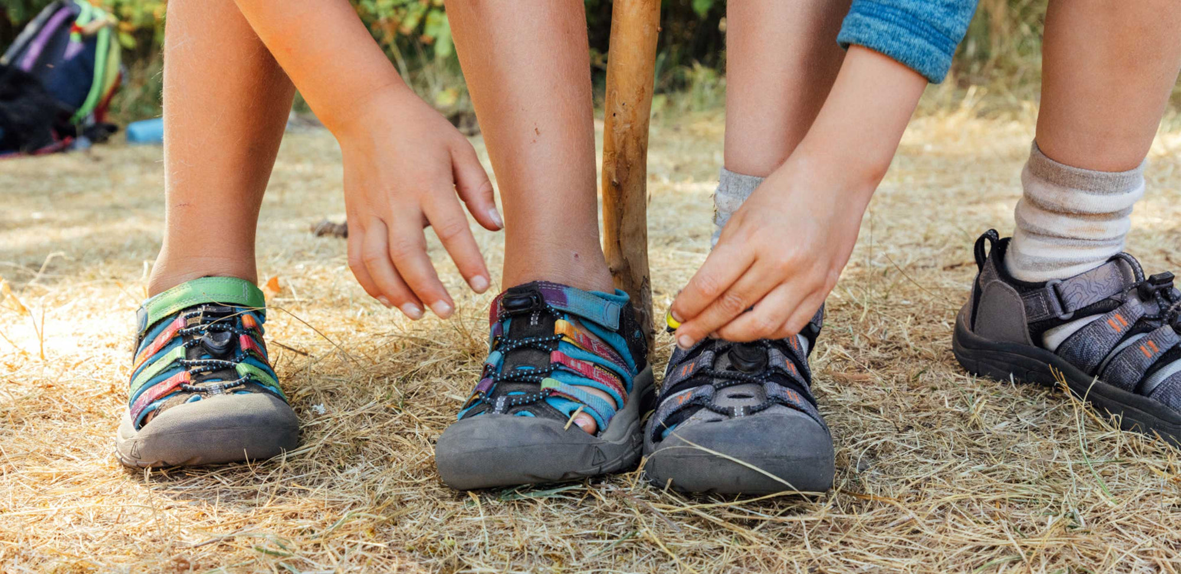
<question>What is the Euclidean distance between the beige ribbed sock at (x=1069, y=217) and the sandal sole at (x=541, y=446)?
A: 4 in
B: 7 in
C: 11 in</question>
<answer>C</answer>
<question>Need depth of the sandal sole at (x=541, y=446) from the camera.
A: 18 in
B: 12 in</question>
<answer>A</answer>
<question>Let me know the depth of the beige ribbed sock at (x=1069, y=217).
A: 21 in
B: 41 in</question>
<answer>A</answer>
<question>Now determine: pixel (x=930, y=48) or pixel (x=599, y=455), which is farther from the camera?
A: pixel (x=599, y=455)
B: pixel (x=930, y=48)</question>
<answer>A</answer>
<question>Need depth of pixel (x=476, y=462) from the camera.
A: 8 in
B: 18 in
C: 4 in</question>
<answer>B</answer>
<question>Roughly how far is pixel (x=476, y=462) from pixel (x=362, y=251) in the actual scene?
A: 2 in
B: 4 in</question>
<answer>B</answer>
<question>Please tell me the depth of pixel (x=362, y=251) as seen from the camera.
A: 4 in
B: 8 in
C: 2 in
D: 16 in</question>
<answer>D</answer>
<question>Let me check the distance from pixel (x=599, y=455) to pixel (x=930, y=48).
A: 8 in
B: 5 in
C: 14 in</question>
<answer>A</answer>
